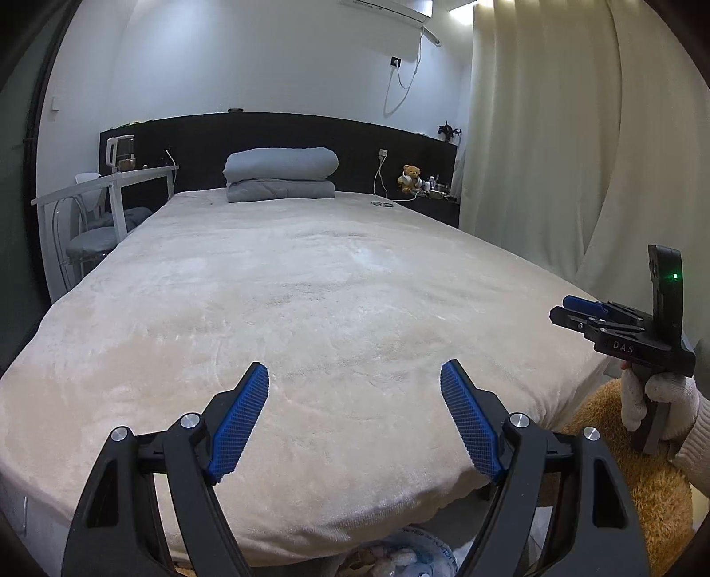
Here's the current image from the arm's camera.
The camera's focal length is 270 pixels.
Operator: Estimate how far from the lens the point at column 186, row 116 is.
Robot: Around 1.33 m.
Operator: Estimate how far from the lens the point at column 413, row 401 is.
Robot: Around 0.30 m.
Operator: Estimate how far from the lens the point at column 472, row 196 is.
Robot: Around 1.93 m.
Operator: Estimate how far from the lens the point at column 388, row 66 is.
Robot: Around 1.68 m.
